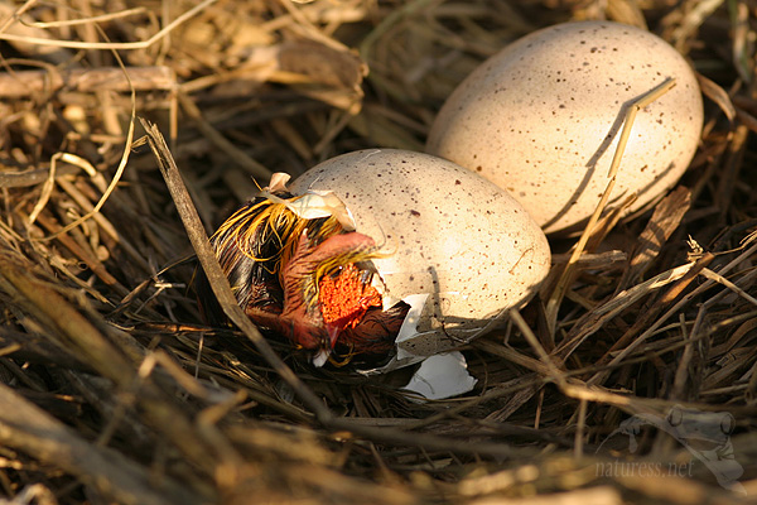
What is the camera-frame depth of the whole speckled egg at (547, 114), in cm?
119.3
